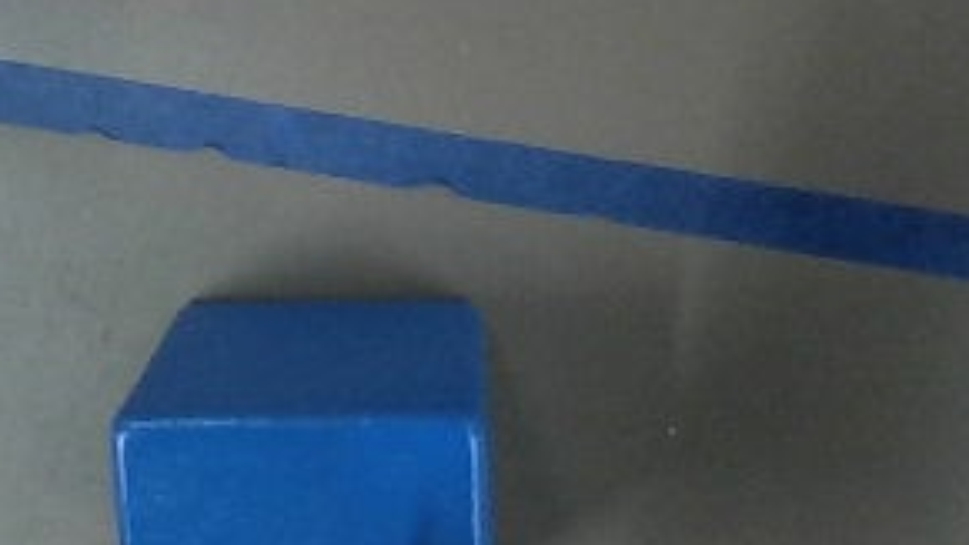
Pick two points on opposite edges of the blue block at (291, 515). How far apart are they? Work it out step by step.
Physical size ≈ 4.9 cm
Edge pixels: (121, 522), (488, 508)
Apparent size = sqrt((488 - 121)^2 + (522 - 508)^2) = 367 px
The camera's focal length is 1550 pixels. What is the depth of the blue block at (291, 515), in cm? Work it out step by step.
Distance from the camera = focal length * physical size / apparent size = 1550 * 4.9 / 367 = 20.7 cm
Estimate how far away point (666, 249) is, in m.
0.24
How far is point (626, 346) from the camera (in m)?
0.24
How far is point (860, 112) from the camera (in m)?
0.23
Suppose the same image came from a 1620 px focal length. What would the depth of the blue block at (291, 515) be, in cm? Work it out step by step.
Distance from the camera = focal length * physical size / apparent size = 1620 * 4.9 / 367 = 21.6 cm
